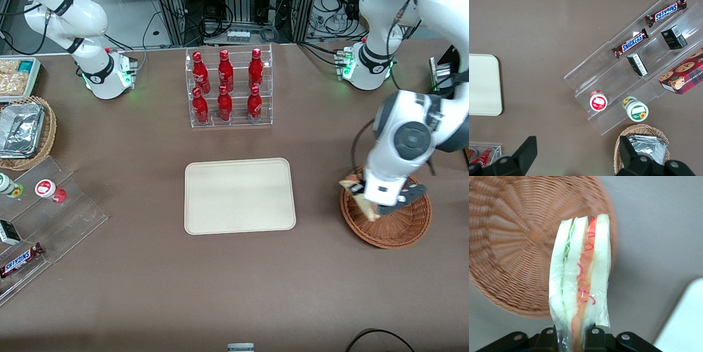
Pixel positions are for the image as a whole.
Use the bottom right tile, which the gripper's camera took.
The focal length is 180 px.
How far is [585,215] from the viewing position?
0.32 m

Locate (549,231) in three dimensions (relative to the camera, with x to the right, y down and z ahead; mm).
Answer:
(-67, -61, 333)

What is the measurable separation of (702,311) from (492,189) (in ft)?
1.47

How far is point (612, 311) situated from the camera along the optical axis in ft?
1.19

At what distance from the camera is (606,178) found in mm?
314

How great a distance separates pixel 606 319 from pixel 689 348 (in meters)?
0.32

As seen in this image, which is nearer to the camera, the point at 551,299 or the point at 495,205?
the point at 551,299

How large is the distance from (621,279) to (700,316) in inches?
6.46

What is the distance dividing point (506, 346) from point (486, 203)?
319 mm

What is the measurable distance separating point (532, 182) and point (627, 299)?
0.28 meters

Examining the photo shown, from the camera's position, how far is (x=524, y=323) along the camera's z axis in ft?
1.33

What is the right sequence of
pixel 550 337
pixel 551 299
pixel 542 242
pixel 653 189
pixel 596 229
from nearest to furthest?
1. pixel 550 337
2. pixel 551 299
3. pixel 596 229
4. pixel 653 189
5. pixel 542 242

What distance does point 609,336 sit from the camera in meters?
0.12

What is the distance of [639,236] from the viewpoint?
32.4 cm

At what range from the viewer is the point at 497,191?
0.33 meters

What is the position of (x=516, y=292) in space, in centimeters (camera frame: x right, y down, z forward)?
(-13.6, 5.7, 36.0)

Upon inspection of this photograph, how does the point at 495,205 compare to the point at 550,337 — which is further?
the point at 495,205

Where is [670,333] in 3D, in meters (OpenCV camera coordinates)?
(0.167, 0.136, 0.350)

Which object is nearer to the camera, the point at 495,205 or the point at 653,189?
the point at 653,189

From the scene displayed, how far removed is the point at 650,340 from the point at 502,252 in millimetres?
348

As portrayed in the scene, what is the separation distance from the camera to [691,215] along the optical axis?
30.2cm

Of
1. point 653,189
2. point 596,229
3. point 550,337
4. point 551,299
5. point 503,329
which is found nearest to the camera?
point 550,337

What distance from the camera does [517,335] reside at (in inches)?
4.42
